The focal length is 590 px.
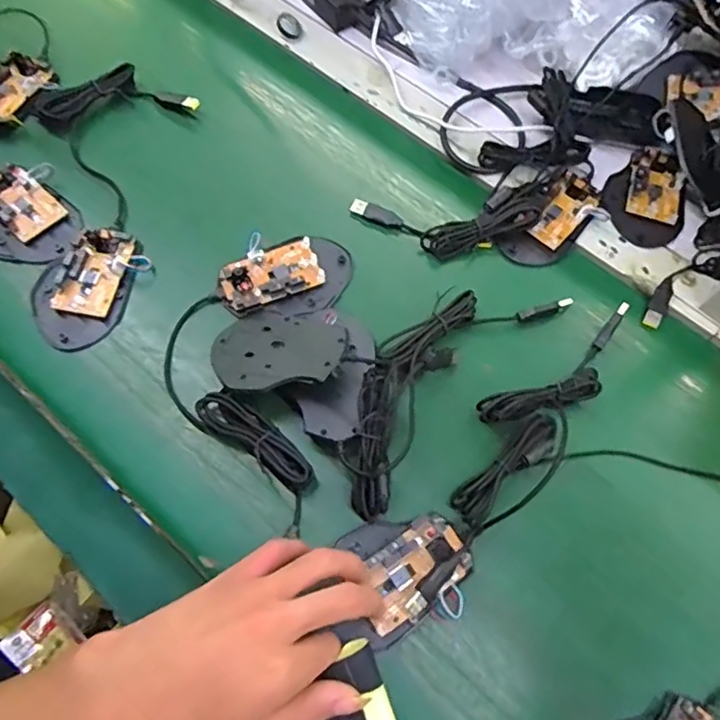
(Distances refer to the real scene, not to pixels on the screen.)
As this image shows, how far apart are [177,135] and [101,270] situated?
169 mm

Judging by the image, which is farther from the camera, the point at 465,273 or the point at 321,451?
the point at 465,273

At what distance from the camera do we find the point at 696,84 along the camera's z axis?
0.56 metres

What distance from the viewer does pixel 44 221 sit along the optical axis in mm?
504

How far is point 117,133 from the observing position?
56.0 cm

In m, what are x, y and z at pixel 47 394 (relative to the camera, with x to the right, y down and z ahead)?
(-0.243, 0.027, 0.458)

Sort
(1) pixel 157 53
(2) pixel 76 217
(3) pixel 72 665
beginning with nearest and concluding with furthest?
1. (3) pixel 72 665
2. (2) pixel 76 217
3. (1) pixel 157 53

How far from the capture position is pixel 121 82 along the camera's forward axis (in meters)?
0.56

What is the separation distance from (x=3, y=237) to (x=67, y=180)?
0.08 metres

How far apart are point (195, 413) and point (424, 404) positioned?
0.566ft

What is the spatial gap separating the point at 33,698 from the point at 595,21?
25.65 inches

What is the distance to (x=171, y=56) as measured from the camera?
78.3 cm

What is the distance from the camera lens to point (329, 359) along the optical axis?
0.41 m

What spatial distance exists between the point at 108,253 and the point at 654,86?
1.745 feet

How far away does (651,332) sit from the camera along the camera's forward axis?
1.610ft

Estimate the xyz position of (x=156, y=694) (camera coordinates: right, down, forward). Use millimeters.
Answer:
(-101, 167, 294)

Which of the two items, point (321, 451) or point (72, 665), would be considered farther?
point (321, 451)

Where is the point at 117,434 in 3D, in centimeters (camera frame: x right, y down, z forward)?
(-18.3, 5.6, 44.5)

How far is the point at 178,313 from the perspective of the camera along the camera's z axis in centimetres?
47.6

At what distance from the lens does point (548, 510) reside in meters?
0.44

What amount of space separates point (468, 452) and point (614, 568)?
0.424ft

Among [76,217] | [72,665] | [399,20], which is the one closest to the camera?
[72,665]

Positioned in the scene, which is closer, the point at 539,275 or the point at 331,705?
the point at 331,705
